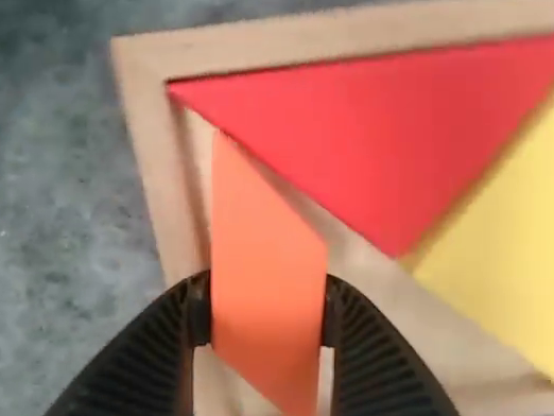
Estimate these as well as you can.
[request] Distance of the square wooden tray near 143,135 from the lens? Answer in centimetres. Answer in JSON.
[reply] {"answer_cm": 10.4}
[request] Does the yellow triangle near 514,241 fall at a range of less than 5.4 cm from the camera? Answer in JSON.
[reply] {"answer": false}
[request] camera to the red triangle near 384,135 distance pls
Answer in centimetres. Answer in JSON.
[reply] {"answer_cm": 10.8}
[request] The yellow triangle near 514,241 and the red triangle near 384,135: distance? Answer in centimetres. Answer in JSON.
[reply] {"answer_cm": 4.6}
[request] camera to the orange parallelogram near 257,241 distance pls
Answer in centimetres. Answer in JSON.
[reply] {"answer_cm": 10.9}
